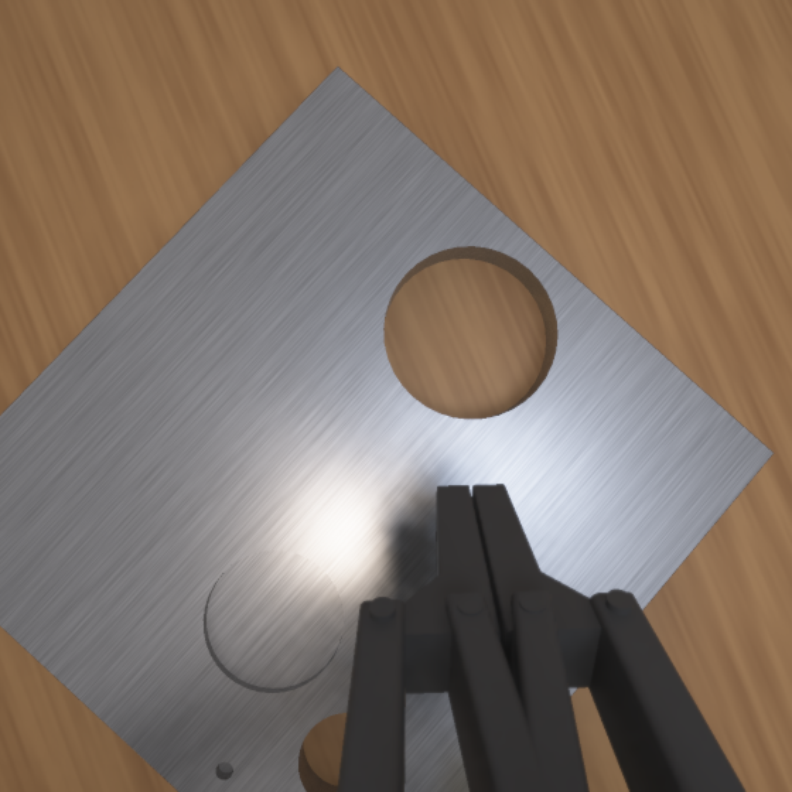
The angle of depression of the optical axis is 85°.
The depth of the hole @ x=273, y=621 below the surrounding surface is 0.3 cm.
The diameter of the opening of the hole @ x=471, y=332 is 5.1 cm.
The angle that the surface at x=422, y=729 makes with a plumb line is 90°.
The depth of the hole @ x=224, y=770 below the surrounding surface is 0.4 cm.
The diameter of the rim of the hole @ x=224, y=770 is 0.5 cm.
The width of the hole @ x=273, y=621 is 3.9 cm.
